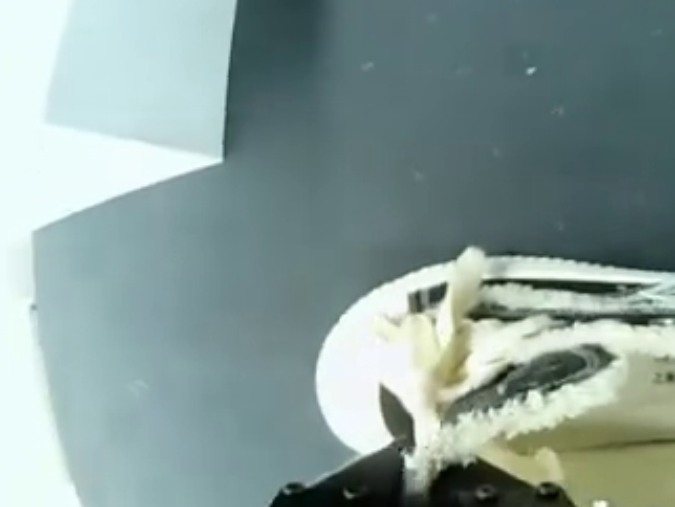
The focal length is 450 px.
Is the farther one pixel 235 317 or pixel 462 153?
pixel 235 317

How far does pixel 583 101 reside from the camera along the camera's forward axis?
0.19 meters

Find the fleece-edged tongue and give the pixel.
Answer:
[449,405]

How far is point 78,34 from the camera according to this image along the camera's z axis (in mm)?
190

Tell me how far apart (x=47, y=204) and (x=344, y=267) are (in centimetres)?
31.1

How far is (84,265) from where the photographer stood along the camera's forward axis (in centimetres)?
40.5

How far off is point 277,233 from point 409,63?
12.9cm

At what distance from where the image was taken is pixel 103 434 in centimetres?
40.2

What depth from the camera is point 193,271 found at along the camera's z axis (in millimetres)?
316

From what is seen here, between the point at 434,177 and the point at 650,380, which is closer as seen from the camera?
the point at 650,380

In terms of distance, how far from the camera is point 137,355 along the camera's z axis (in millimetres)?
357

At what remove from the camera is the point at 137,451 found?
0.37m

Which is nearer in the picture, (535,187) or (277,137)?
(535,187)

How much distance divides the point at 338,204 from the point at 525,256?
0.11 meters

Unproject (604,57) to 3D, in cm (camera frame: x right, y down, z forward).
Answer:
(13.1, -10.6, 18.2)

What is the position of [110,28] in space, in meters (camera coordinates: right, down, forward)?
(-0.137, -0.130, 0.208)

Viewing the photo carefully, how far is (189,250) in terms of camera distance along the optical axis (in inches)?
12.52

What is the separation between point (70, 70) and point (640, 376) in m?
0.31
